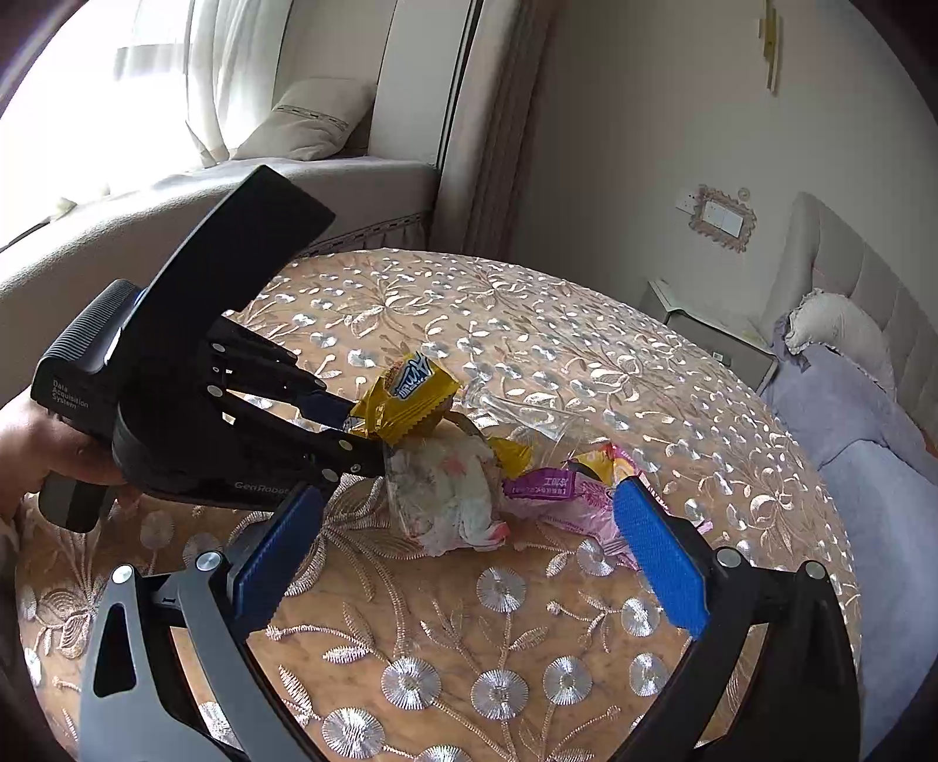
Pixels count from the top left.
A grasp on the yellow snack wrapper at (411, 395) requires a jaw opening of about 4.5 centimeters.
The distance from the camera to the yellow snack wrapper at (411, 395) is 16.9 centimeters.
